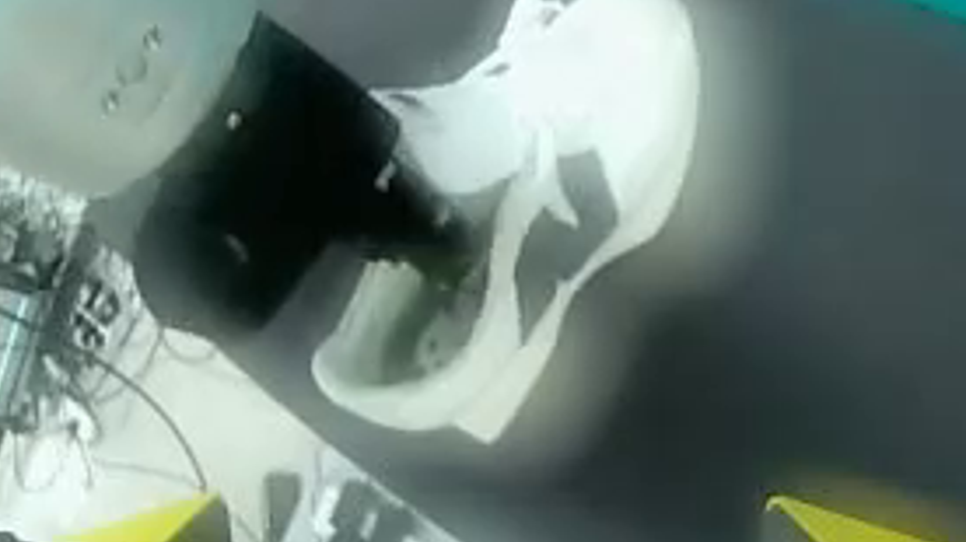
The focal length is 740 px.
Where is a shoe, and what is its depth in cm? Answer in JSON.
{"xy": [565, 138], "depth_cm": 36.3}
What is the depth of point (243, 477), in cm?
147.9
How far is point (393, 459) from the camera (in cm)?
45.7
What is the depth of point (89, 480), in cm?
172.2
